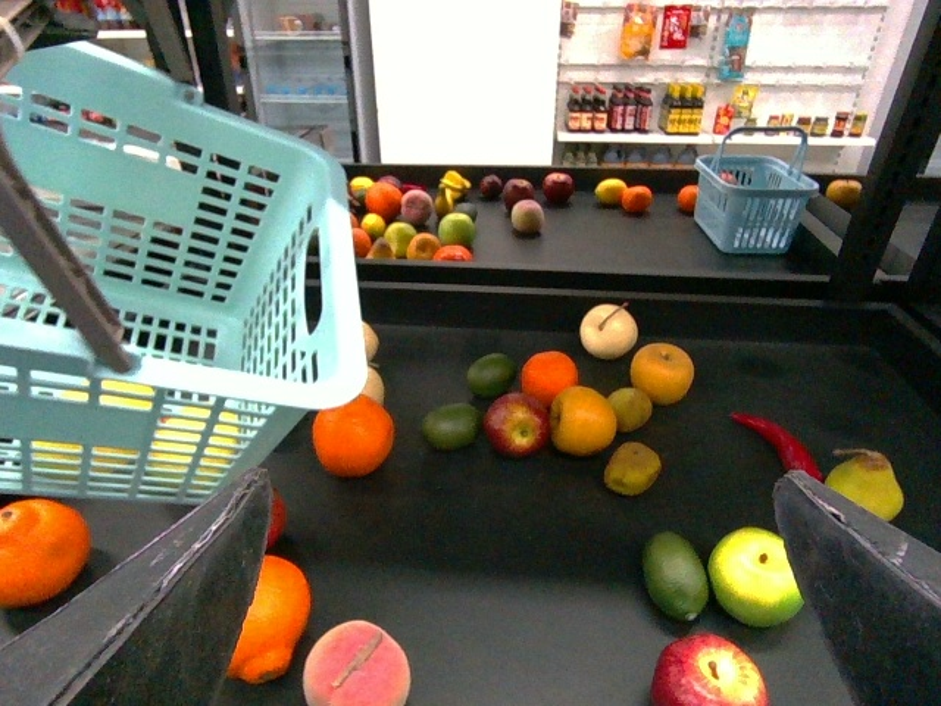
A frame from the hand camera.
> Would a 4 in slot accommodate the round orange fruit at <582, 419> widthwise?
Yes
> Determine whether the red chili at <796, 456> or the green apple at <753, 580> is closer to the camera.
Pretty sure it's the green apple.
